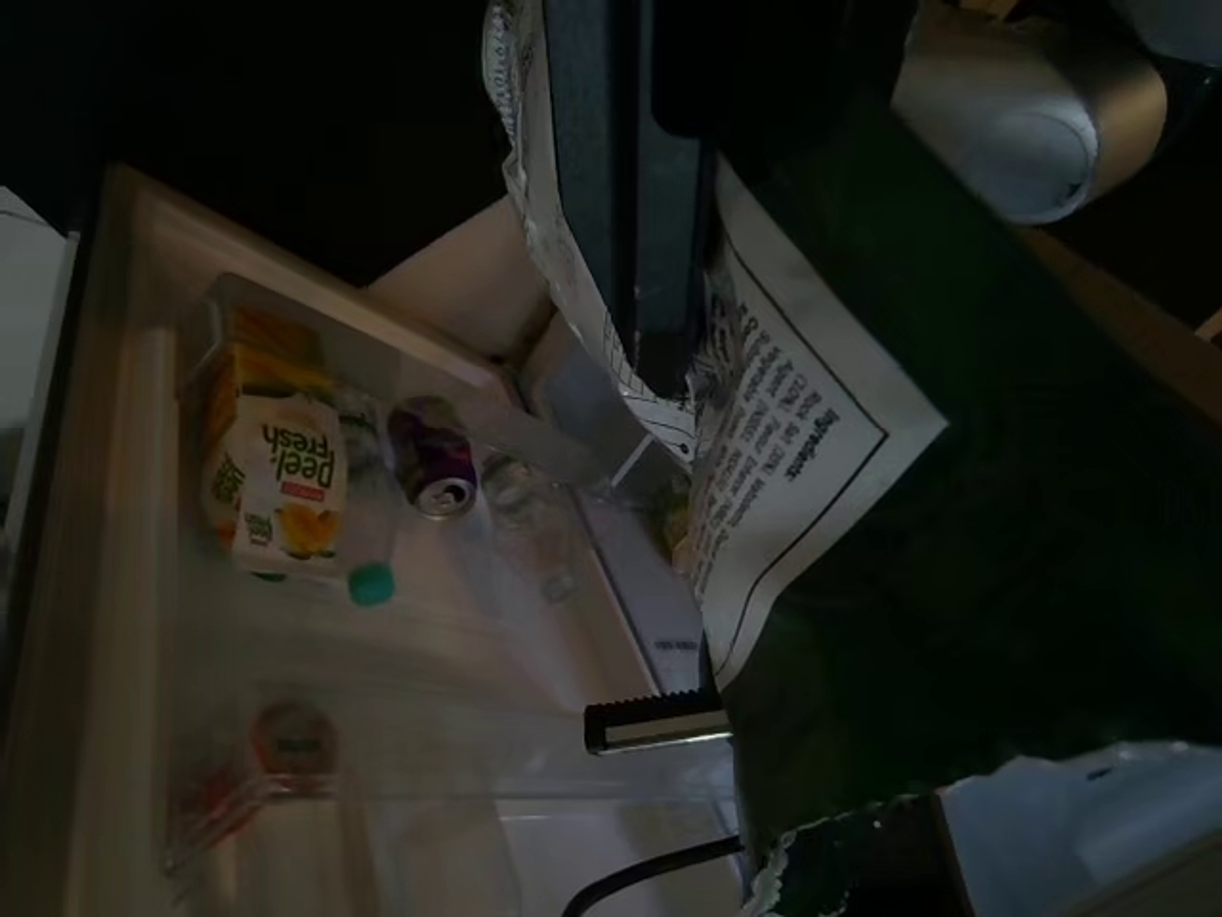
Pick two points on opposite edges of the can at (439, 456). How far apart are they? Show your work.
Physical size ≈ 6.7 cm
Opposite edges: (395, 465), (470, 450)
Size in pixels = √((470 - 395)² + (465 - 450)²) = 76 px
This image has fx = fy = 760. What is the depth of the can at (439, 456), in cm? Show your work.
Depth = focal length × physical size / size in pixels = 760 × 6.7 / 76 = 67.0 cm
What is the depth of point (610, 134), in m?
0.067
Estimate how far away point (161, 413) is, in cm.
48.6
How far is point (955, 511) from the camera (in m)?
0.068
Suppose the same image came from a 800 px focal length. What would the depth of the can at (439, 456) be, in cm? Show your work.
Depth = focal length × physical size / size in pixels = 800 × 6.7 / 76 = 70.5 cm
